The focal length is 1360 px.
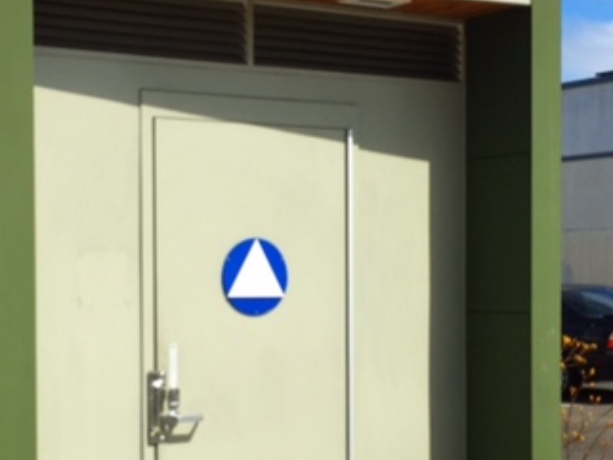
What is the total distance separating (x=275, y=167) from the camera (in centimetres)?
627

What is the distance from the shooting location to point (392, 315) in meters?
6.64

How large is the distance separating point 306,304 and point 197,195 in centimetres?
77

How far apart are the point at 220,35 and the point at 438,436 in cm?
226

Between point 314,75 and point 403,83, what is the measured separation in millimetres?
520

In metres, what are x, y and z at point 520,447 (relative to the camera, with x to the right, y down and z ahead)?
(1.03, 1.05, 6.51)

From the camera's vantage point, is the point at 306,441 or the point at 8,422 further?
the point at 306,441

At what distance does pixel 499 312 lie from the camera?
21.8ft

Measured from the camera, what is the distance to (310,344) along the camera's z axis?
6363 mm

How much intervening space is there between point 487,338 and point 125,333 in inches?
75.1

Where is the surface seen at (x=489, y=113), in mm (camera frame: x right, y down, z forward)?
(903, -573, 6751)

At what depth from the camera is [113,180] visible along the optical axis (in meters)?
5.80

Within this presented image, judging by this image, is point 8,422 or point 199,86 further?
point 199,86

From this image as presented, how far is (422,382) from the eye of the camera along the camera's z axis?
22.1 feet

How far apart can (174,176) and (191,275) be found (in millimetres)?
446

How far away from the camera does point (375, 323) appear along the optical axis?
6579mm

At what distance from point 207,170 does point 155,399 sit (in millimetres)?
1046

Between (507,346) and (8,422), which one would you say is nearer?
(8,422)

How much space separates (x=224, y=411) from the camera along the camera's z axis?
6.08 meters

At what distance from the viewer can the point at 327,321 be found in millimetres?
6416

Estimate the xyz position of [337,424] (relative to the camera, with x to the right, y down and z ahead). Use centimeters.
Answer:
(15, 93, 643)
